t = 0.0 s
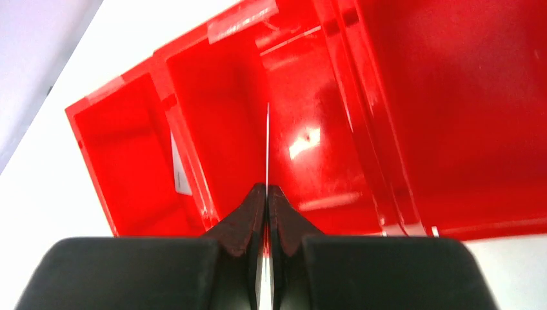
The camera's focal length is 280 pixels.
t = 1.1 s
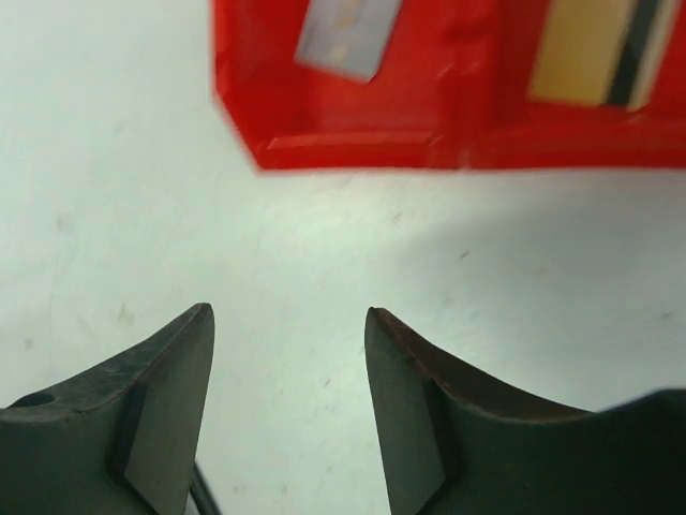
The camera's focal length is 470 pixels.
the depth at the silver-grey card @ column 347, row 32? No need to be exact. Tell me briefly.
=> Roughly 11 inches from the viewpoint.
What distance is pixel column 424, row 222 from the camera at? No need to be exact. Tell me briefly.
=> The camera is 11 inches from pixel column 424, row 222.
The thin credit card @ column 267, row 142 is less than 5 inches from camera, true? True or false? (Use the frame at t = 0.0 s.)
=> False
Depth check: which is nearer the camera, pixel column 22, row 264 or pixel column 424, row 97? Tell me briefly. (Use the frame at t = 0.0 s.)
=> Pixel column 424, row 97 is closest.
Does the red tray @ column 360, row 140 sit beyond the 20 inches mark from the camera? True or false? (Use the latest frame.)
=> False
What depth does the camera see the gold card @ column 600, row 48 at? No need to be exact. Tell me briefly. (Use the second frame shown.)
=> Roughly 9 inches from the viewpoint.
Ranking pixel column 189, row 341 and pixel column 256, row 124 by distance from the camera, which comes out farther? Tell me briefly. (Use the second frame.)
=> Probably pixel column 256, row 124.
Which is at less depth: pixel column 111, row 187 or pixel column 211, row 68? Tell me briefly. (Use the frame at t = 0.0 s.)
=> That would be pixel column 211, row 68.
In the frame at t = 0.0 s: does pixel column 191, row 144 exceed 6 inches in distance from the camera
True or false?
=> True
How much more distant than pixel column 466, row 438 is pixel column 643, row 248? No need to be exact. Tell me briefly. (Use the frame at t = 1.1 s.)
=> Around 8 inches, I think.
